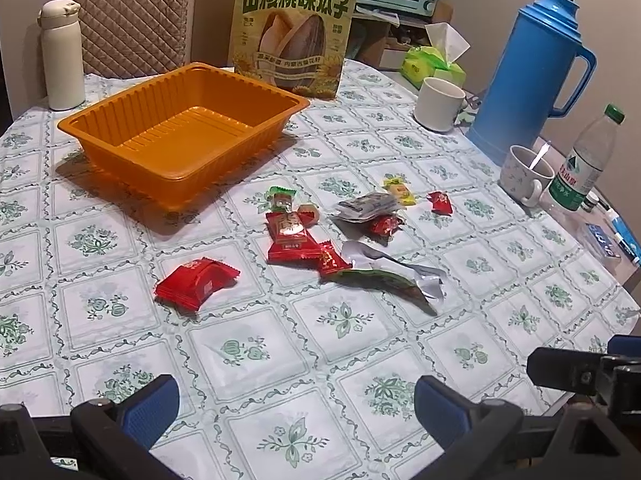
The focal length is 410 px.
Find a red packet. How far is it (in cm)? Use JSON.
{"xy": [188, 287], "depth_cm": 34.2}
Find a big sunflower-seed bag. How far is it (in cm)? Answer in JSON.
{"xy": [294, 12], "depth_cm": 55.1}
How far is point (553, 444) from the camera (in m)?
0.067
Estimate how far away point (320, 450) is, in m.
0.292
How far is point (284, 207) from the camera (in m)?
0.448
